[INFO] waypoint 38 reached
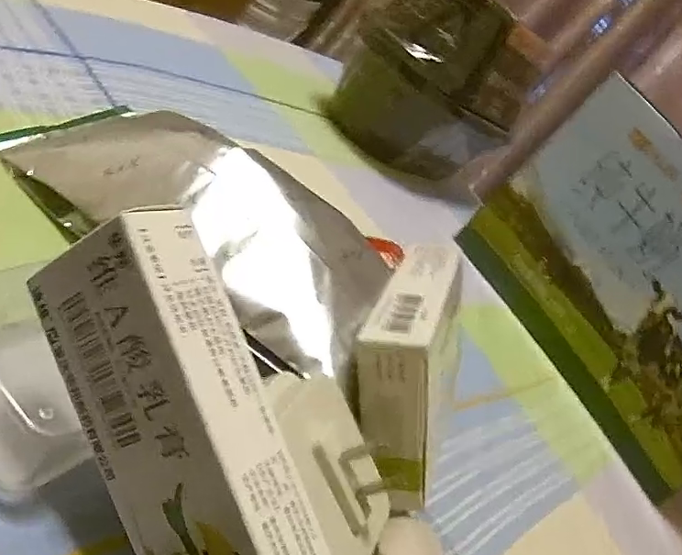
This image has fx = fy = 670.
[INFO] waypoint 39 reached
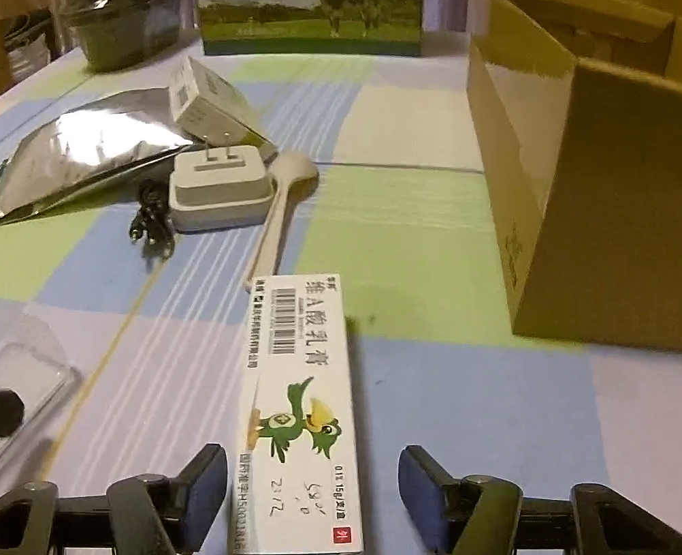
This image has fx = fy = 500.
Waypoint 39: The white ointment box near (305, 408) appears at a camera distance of 16 centimeters.
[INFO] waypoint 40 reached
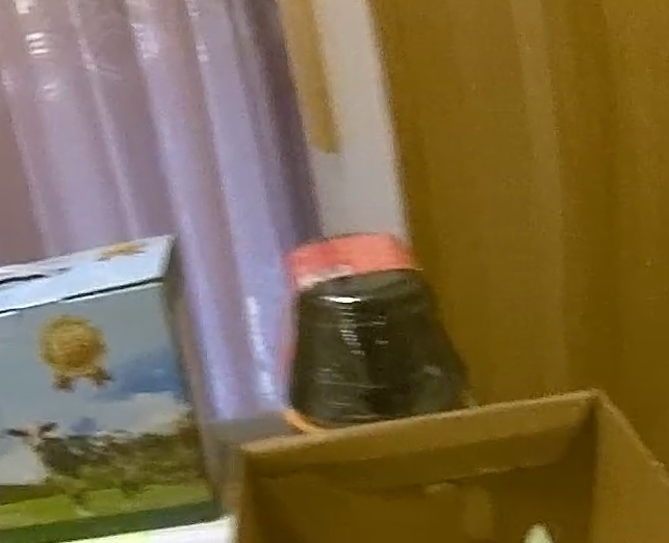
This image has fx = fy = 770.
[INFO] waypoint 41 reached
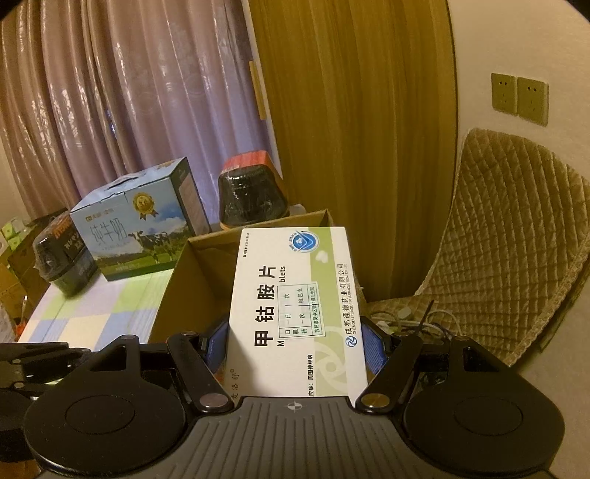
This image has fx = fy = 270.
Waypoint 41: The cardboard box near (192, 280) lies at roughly 36 centimeters from the camera.
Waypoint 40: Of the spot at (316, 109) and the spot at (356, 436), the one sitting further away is the spot at (316, 109).
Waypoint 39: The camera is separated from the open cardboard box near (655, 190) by 17 centimeters.
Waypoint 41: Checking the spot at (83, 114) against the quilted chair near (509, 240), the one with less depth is the quilted chair near (509, 240).
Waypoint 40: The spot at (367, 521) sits 42 centimeters from the camera.
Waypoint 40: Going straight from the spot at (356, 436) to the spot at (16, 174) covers 115 centimeters.
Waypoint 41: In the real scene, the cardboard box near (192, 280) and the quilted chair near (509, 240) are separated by 58 centimeters, point to point.
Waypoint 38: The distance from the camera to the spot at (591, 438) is 41 centimeters.
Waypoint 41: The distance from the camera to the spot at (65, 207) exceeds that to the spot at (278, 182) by 77 centimeters.
